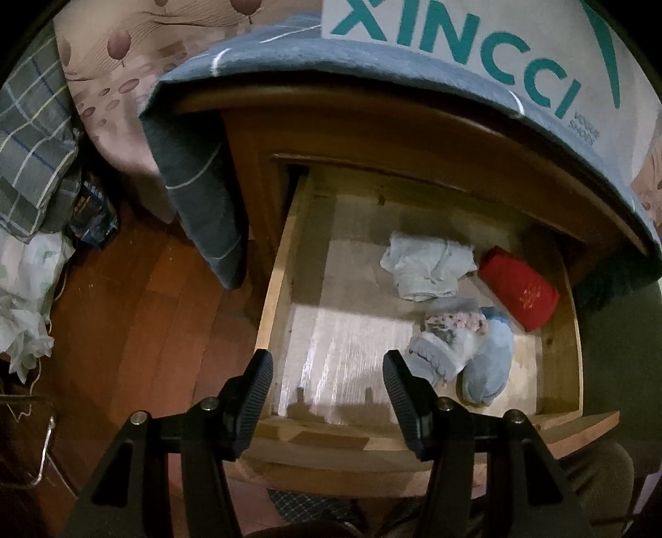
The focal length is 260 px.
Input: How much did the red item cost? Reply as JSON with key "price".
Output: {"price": "can't tell from the photo"}
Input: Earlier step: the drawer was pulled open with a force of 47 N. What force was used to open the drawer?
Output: The drawer was pulled open with a force of 47 N.
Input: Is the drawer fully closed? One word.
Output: No
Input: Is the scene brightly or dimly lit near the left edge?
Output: The area near the left edge is dimly lit.
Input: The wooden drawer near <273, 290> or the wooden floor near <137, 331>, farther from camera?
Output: the wooden floor
